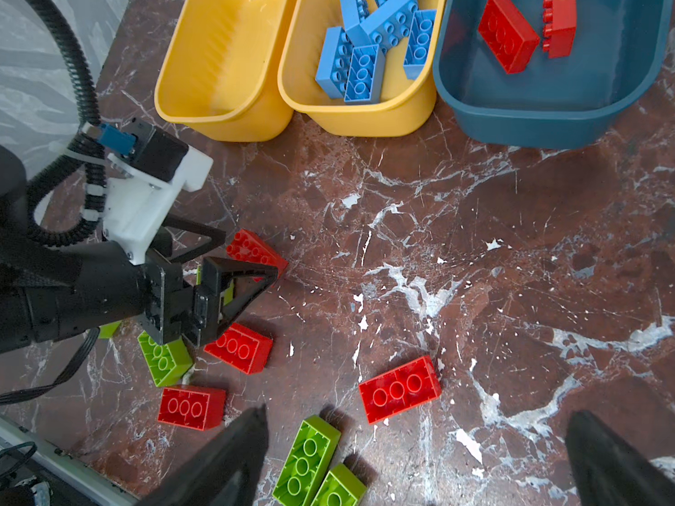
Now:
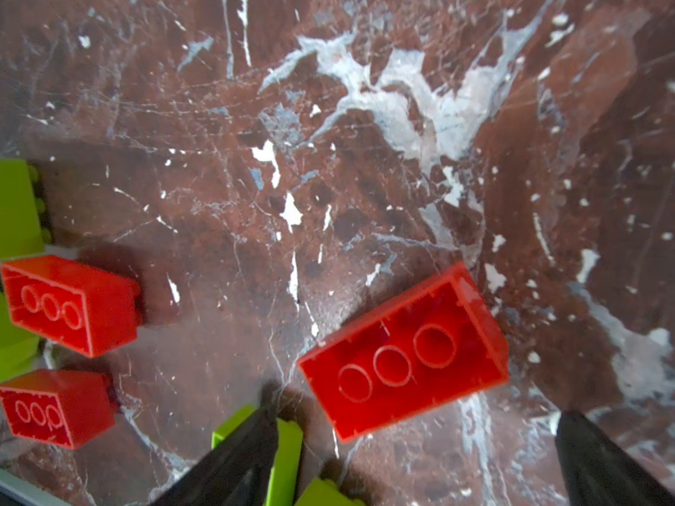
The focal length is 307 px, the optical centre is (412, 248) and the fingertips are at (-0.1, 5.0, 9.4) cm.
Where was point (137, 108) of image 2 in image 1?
[306, 267]
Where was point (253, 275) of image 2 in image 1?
[337, 348]
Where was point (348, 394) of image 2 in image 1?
[376, 402]
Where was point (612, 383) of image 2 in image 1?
[480, 416]
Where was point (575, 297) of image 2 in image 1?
[468, 377]
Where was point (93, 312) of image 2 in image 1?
[257, 351]
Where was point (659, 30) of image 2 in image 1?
[495, 293]
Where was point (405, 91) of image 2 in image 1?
[418, 290]
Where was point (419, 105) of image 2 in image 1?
[422, 295]
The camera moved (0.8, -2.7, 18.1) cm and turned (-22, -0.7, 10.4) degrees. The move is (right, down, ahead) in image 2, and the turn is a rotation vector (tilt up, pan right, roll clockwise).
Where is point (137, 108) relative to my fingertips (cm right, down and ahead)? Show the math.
Same point in image 1: (306, 267)
Lens distortion: small
With the camera's turn undone = (306, 267) rotated by (22, 0.7, -10.4) degrees = (300, 166)
Shift in x = 300 - 137 = 163 px
Pixels from centre = 300 - 412 = -112 px
Depth = (focal length * move right - pixels from centre * move ahead) / shift = (307 * 0.8 - (-112) * 18.1) / 163 = (245.6 - (-2027.2)) / 163 = 2272.8 / 163 = 13.9 cm
Right of the camera: about -12.5 cm
Down from the camera: about -6.0 cm
Offset = (right, down, depth) - fingertips = (-12.5, -6.0, 13.9) - (-0.1, 5.0, 9.4) = (-12.4, -11.0, 4.5) cm
Between the fingers? no
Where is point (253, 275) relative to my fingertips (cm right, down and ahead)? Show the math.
Same point in image 1: (337, 348)
Lens distortion: small
With the camera's turn undone = (337, 348) rotated by (22, 0.7, -10.4) degrees = (353, 238)
Shift in x = 353 - 253 = 100 px
Pixels from centre = 353 - 412 = -59 px
Depth = (focal length * move right - pixels from centre * move ahead) / shift = (307 * 0.8 - (-59) * 18.1) / 100 = (245.6 - (-1067.9)) / 100 = 1313.5 / 100 = 13.1 cm
Right of the camera = (x - centre x) * depth / focal length = (253 - 412) * 13.1 / 307 = -6.8 cm
Down from the camera = (y - centre y) * depth / focal length = (275 - 248) * 13.1 / 307 = 1.2 cm
Offset = (right, down, depth) - fingertips = (-6.8, 1.2, 13.1) - (-0.1, 5.0, 9.4) = (-6.7, -3.8, 3.7) cm
Between the fingers? no
